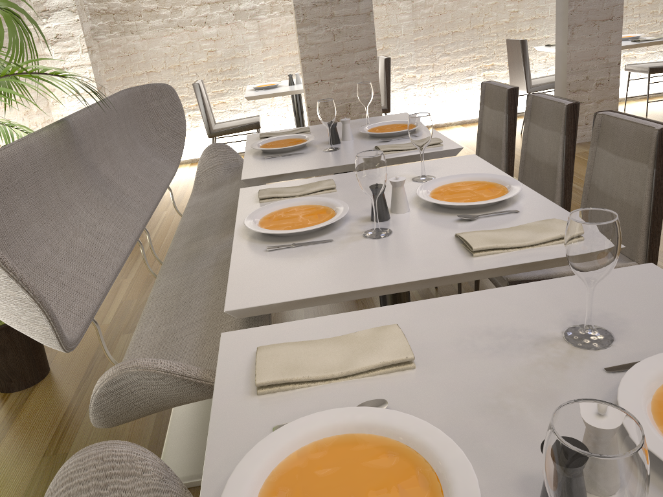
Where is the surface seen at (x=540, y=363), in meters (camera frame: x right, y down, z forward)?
(0.35, 0.23, 0.96)

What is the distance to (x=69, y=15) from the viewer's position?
4354 mm

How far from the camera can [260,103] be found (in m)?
6.19

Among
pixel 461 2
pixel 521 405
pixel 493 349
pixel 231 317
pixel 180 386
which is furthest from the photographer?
pixel 461 2

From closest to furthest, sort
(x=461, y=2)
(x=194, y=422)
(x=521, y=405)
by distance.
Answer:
(x=521, y=405) < (x=194, y=422) < (x=461, y=2)

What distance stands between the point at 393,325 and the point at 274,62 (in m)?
5.37

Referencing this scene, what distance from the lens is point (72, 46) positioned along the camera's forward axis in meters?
4.43

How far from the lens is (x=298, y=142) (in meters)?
2.82

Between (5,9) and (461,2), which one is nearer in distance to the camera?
(5,9)

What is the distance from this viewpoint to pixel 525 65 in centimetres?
553

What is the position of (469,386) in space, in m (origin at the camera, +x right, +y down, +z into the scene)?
(0.22, 0.26, 0.92)

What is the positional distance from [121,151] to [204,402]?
133cm

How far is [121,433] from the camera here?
2.11m

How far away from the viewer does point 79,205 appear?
211 centimetres

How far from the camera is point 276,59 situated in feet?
19.9

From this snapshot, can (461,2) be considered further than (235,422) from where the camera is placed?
Yes

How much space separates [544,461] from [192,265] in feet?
6.51

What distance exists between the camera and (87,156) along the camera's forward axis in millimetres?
2337

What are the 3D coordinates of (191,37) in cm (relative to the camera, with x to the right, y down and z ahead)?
(-143, -192, 589)

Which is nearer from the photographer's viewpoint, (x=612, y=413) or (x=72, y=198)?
(x=612, y=413)

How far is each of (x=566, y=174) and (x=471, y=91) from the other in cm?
431

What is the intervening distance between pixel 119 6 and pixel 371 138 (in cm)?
413

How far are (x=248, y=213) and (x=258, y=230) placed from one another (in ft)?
0.89
